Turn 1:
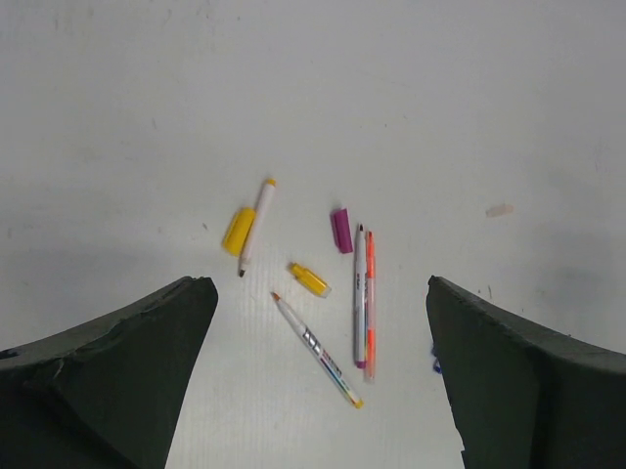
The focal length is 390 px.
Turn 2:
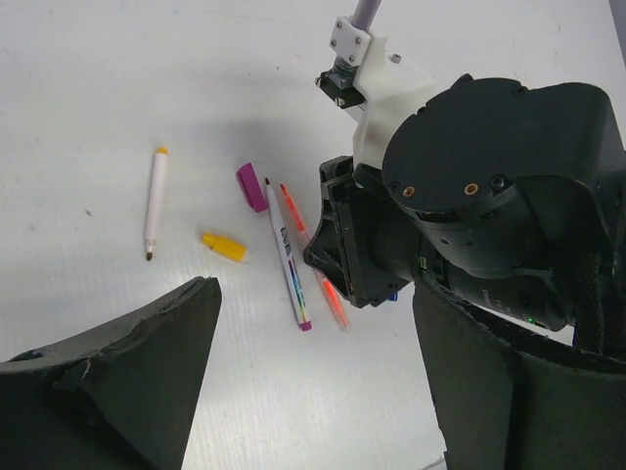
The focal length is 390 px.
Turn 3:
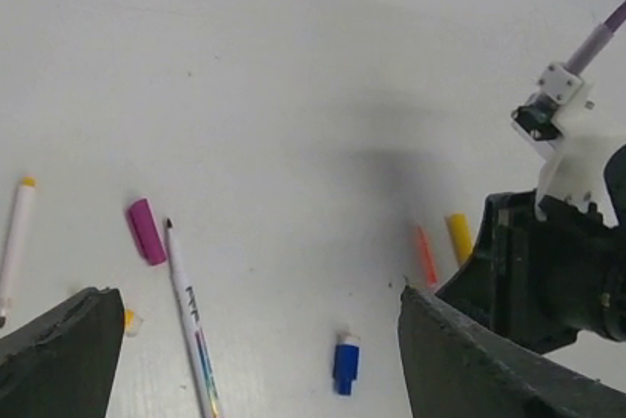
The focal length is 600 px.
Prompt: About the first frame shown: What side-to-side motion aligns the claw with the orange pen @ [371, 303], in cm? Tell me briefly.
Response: Probably 5.3 cm right.

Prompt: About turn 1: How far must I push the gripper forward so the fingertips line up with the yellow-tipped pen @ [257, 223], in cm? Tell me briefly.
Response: Approx. 13.7 cm.

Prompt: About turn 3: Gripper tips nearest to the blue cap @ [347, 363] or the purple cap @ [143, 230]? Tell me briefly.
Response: The closer one is the purple cap.

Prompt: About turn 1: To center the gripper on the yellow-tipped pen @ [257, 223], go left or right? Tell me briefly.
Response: My answer: left.

